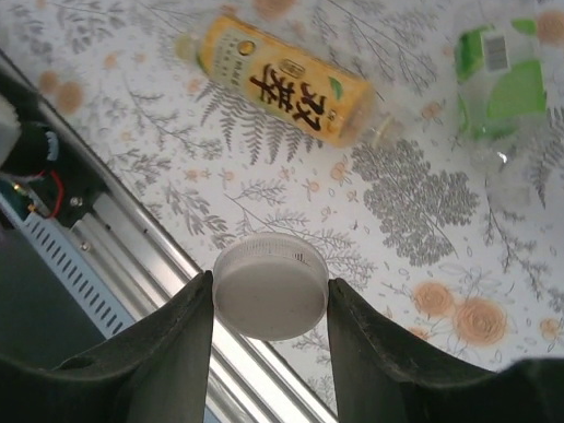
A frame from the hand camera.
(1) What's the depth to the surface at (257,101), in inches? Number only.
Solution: 15.5
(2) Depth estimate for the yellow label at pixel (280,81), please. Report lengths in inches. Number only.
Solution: 14.4
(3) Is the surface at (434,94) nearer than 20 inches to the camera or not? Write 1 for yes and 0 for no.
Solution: 1
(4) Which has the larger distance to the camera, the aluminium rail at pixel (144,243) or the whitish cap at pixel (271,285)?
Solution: aluminium rail
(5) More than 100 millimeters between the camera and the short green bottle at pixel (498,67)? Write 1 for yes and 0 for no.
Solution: 1
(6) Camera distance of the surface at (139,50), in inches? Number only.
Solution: 19.2
